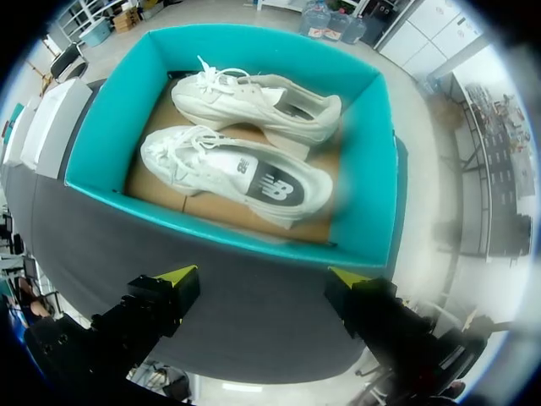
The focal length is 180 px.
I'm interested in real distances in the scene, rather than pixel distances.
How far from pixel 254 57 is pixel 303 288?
1.358 ft

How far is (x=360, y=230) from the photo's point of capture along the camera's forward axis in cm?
21.2

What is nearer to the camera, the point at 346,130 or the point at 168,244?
the point at 168,244

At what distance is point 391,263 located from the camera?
1.050 ft

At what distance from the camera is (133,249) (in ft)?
0.873

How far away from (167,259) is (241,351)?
0.241 metres

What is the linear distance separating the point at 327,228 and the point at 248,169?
0.585ft

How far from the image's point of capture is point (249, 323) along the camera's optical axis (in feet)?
0.923

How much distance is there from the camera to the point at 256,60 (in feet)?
0.755

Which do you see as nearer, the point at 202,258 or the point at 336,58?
the point at 336,58

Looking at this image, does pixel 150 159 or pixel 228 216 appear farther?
pixel 228 216

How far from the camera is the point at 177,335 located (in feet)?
0.858

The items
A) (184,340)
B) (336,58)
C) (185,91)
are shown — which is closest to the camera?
(336,58)

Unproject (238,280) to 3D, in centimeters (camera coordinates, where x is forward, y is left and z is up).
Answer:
(28.5, 4.5, -13.1)

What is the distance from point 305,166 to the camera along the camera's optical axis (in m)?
0.209

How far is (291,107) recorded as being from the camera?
10.51 inches

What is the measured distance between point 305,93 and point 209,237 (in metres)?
0.236

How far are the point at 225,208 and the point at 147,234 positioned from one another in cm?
15.9

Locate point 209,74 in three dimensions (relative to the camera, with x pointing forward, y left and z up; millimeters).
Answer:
(200, 81, 189)

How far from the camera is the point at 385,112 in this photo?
0.584 feet

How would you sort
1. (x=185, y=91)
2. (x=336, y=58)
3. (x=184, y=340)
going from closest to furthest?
(x=336, y=58), (x=185, y=91), (x=184, y=340)

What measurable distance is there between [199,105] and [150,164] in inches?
4.63

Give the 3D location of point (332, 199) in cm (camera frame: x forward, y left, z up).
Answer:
(30.1, -12.0, 0.9)
